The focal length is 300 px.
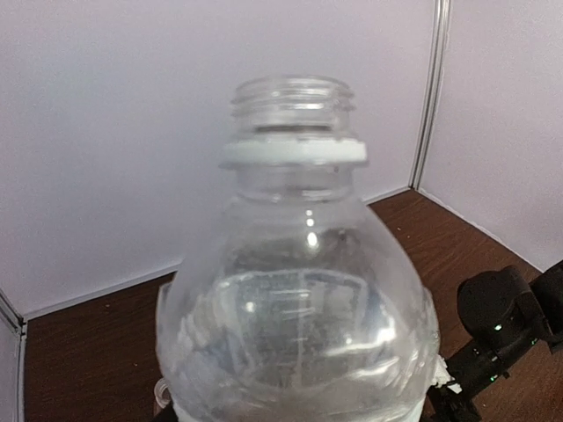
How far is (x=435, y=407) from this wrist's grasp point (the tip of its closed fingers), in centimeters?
25.1

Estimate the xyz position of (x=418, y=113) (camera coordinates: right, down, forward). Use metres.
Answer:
(0.390, -0.320, 0.799)

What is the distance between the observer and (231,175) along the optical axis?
1.921 feet

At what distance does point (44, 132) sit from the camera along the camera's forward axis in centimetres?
35.2

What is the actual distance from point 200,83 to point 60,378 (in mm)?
567

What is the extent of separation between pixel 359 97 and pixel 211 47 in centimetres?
37.2

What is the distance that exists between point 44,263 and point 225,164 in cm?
42.3

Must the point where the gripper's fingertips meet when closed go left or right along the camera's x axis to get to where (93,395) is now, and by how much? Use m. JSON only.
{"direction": "left", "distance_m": 0.307}

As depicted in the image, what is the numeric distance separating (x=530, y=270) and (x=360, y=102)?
0.61 metres

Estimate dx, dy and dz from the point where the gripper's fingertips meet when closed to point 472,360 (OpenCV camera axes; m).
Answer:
(0.187, 0.091, 0.146)

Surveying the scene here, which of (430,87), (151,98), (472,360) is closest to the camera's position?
(472,360)

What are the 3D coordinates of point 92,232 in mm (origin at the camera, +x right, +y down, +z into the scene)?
(-370, 24, 475)

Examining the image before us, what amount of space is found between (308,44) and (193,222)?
0.43 metres

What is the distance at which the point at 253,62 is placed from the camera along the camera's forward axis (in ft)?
1.62

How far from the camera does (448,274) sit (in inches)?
22.79

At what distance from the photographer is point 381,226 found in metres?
0.71

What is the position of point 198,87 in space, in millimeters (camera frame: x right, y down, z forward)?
(-158, -231, 466)

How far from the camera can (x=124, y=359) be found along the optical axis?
0.40m

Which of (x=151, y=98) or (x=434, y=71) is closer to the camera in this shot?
(x=151, y=98)

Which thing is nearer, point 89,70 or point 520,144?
point 89,70

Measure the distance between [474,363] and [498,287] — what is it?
0.291 feet

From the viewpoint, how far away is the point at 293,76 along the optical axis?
0.55 meters

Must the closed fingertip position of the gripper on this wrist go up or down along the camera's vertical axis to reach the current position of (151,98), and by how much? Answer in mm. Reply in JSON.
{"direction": "up", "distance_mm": 255}

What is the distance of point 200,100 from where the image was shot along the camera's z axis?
479 mm

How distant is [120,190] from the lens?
1.556 ft

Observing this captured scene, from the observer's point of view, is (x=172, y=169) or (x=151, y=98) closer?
(x=151, y=98)

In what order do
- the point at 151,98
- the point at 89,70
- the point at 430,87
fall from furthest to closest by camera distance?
the point at 430,87
the point at 151,98
the point at 89,70
